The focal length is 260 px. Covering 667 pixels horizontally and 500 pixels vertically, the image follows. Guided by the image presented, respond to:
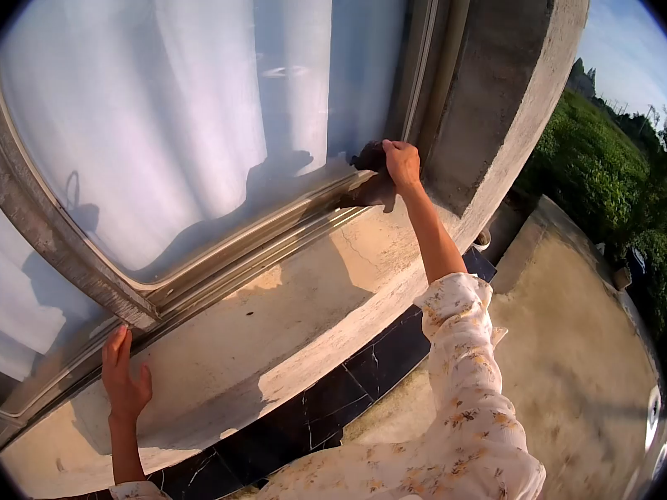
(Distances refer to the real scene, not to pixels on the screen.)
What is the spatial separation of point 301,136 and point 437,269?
396 millimetres

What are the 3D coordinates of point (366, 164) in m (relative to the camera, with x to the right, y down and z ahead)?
(0.060, -0.155, 0.447)

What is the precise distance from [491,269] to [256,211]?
1619 millimetres

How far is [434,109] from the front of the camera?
47.6cm

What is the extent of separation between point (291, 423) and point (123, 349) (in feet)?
3.256

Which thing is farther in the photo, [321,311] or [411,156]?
[321,311]

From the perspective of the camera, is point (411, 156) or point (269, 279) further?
point (269, 279)

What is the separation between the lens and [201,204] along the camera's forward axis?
0.469 metres

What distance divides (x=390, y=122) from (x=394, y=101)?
0.254 feet

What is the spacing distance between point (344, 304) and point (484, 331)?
0.248 metres

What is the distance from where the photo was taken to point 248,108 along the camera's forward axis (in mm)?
449

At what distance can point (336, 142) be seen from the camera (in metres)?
0.646

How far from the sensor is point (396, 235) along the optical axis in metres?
0.545

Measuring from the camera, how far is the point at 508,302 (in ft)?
5.051

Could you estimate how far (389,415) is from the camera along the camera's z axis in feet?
3.867

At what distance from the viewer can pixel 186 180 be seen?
0.413 meters

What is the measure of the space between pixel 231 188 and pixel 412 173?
359mm

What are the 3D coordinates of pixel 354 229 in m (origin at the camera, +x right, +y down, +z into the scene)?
(0.043, -0.042, 0.533)

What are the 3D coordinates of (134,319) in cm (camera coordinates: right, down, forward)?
(-32.0, 11.0, 31.1)

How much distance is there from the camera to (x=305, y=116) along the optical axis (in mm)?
490
